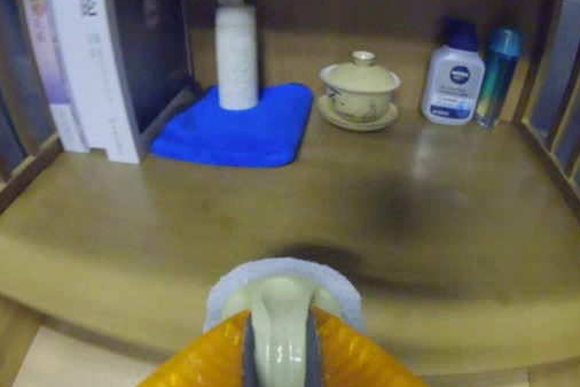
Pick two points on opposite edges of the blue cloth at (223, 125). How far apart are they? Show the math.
True span ≈ 13.7 cm
Edge pixels: (166, 125), (305, 125)
Apparent span = 305 - 166 = 139 px
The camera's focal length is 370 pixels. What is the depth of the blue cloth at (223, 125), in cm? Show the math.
Distance = focal length · true span / apparent span = 370 · 13.7 / 139 = 36.5 cm
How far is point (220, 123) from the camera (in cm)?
36.7
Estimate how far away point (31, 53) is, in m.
0.278
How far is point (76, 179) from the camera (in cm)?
31.6
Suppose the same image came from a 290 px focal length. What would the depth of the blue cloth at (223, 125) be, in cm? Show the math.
Distance = focal length · true span / apparent span = 290 · 13.7 / 139 = 28.6 cm
